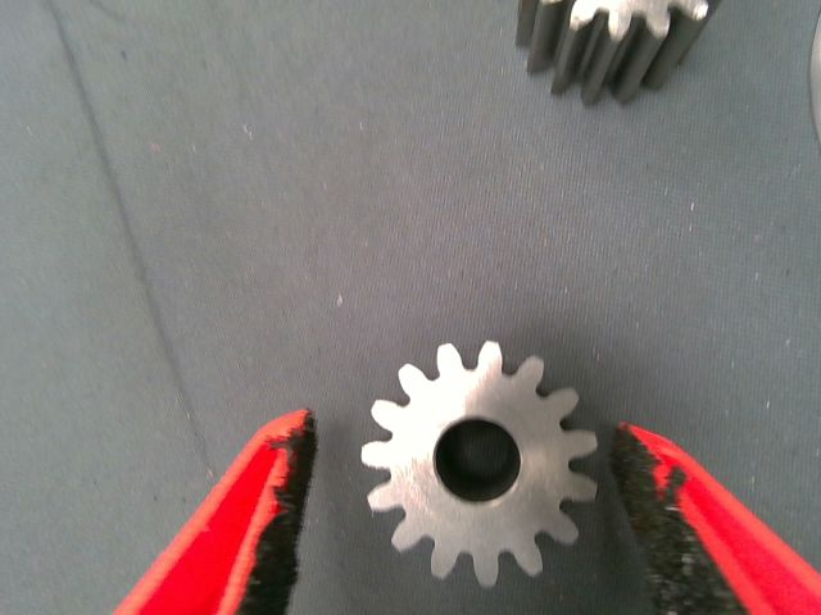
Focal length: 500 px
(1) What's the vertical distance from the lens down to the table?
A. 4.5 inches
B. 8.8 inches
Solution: A
